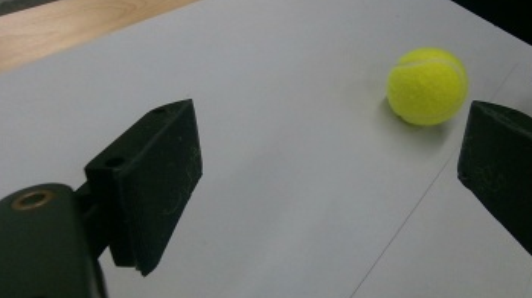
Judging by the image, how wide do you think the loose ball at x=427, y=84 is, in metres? around 0.064 metres
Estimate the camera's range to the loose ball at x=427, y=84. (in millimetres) around 260 millimetres
